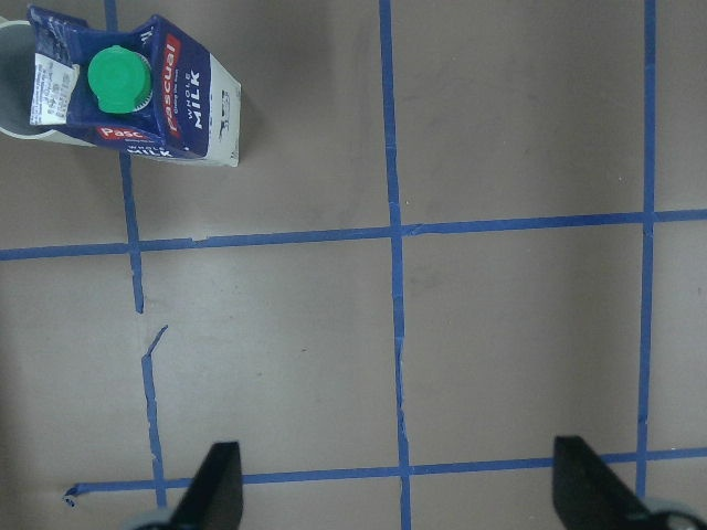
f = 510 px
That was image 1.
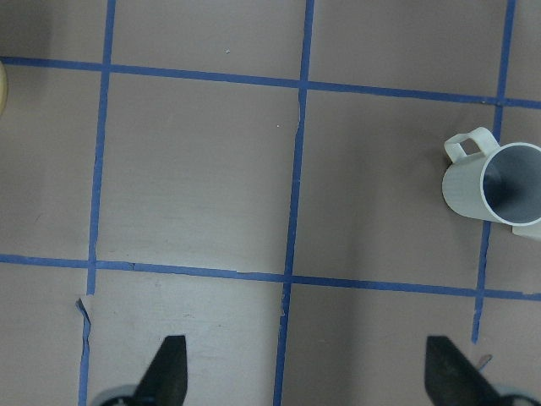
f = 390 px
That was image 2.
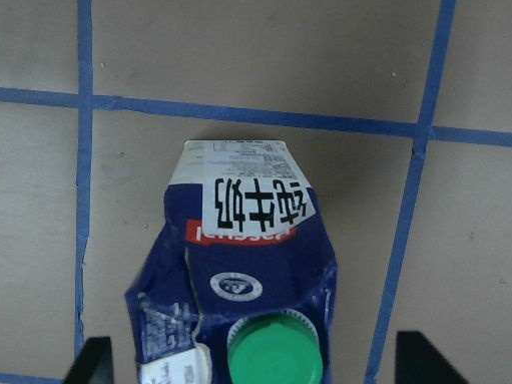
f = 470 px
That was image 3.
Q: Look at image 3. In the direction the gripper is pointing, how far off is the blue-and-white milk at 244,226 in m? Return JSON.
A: {"answer_m": 0.043}
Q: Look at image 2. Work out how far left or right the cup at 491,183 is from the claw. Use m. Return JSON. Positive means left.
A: {"left_m": -0.255}
